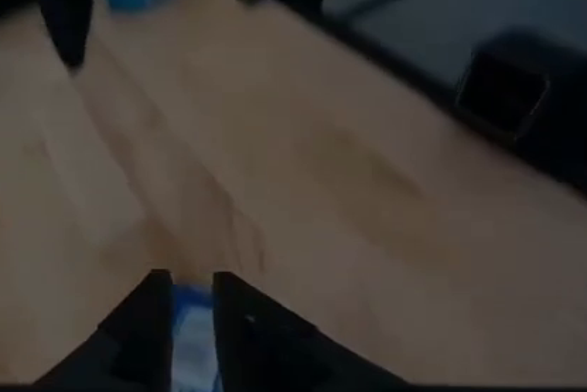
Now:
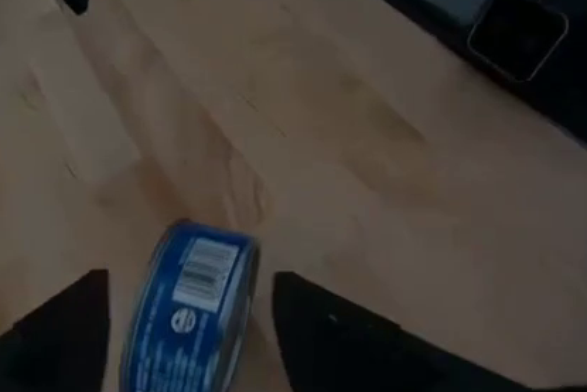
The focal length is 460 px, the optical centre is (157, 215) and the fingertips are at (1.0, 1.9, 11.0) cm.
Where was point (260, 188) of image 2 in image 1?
[262, 242]
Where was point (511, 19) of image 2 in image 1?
[495, 81]
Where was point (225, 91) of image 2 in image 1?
[227, 152]
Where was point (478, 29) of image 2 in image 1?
[464, 90]
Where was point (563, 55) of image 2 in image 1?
[548, 113]
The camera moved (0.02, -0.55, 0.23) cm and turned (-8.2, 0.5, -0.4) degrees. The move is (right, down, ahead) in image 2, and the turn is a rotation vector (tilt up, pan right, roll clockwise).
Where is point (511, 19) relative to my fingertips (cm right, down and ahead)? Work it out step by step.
Match in image 1: (495, 81)
Lens distortion: small
With the camera's turn undone = (495, 81) rotated by (8.2, -0.5, 0.4) degrees = (508, 10)
Parallax in y = 10 - 19 = -9 px, too small to triangulate
Depth ≈ 23.9 cm
Right of the camera ≈ 18.7 cm
Down from the camera ≈ -10.3 cm
From the fingertips = (right, down, depth) - fingertips = (18.7, -10.3, 23.9) - (1.0, 1.9, 11.0) = (17.7, -12.2, 12.9) cm
Is that point where the fingertips would close? no
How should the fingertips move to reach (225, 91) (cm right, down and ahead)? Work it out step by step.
Match in image 1: (227, 152)
Lens distortion: small
With the camera's turn undone = (227, 152) rotated by (8.2, -0.5, 0.4) degrees = (226, 84)
Parallax in y = 84 - 91 = -7 px, too small to triangulate
Depth ≈ 30.6 cm
Right of the camera = (x - centre x) × depth / focal length = (225 - 157) × 30.6 / 460 = 4.5 cm
Down from the camera = (y - centre y) × depth / focal length = (91 - 215) × 30.6 / 460 = -8.2 cm
From the fingertips = (right, down, depth) - fingertips = (4.5, -8.2, 30.6) - (1.0, 1.9, 11.0) = (3.5, -10.1, 19.6) cm
Is that point where the fingertips would close? no
